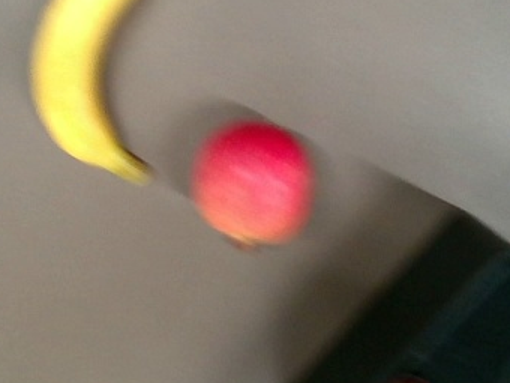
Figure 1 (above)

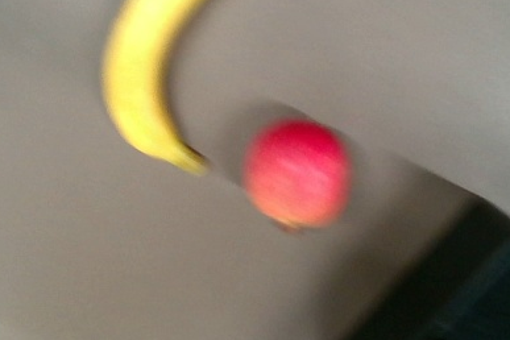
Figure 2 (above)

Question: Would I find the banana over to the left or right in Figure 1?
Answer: left

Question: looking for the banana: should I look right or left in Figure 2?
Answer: left

